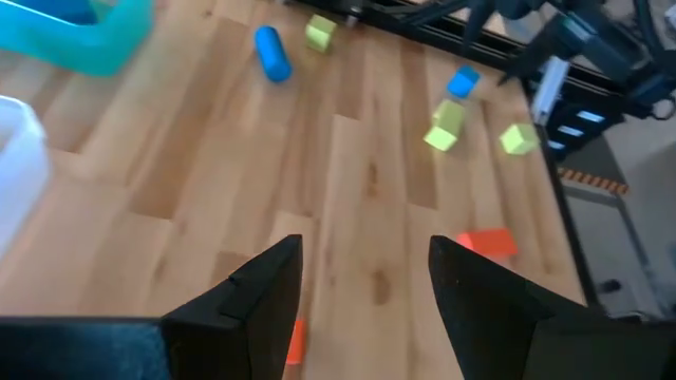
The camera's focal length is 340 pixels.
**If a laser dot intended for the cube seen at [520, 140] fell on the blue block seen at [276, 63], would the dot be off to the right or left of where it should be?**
Left.

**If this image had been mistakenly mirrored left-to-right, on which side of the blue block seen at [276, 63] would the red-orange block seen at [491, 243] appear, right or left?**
Left.

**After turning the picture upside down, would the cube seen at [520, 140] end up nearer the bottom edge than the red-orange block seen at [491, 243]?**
Yes.

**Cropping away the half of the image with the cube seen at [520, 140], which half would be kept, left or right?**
Left.

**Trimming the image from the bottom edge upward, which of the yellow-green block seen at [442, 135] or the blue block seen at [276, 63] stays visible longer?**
The blue block.

